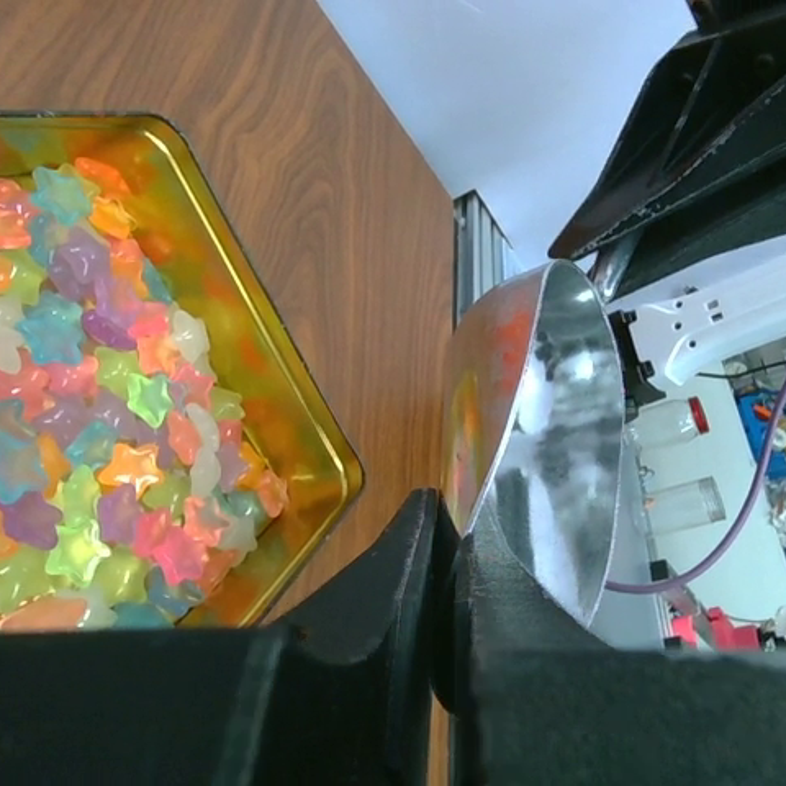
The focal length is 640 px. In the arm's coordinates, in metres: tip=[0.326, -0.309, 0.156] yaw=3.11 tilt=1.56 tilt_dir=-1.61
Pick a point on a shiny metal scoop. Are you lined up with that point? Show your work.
Shiny metal scoop: at (536, 402)
Where the gripper would land, going straight down: (93, 619)
Error right in the image ~ 0.017 m
Error up in the image ~ 0.037 m
Image right, in the arm's axes = (cos(yaw), sin(yaw)) = (cos(3.11), sin(3.11)) = (-1.000, 0.032)
Image up, in the arm's axes = (-sin(yaw), cos(yaw)) = (-0.032, -1.000)
Move = error right * image right + error up * image up = 0.017 * (-1.000, 0.032) + 0.037 * (-0.032, -1.000) = (-0.018, -0.036) m
Goal = tip + move = (0.326, -0.309) + (-0.018, -0.036) = (0.308, -0.345) m
Length of the move = sqrt((-0.018)**2 + (-0.036)**2) = 0.040 m
Lined up (within 0.02 m)? 0.040 >= 0.02, so no
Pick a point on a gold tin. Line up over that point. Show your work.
Gold tin: at (187, 238)
Where the gripper would land, going straight down: (93, 619)
Error right in the image ~ -0.037 m (measured in the arm's xy plane; from this camera angle, the point appears right of the landing spot)
Error up in the image ~ 0.142 m
Image right, in the arm's axes = (cos(yaw), sin(yaw)) = (cos(3.11), sin(3.11)) = (-1.000, 0.032)
Image up, in the arm's axes = (-sin(yaw), cos(yaw)) = (-0.032, -1.000)
Move = error right * image right + error up * image up = -0.037 * (-1.000, 0.032) + 0.142 * (-0.032, -1.000) = (0.032, -0.143) m
Goal = tip + move = (0.326, -0.309) + (0.032, -0.143) = (0.358, -0.452) m
Length of the move = sqrt(0.032**2 + (-0.143)**2) = 0.147 m
Lined up before the move (within 0.02 m)? 0.147 >= 0.02, so no
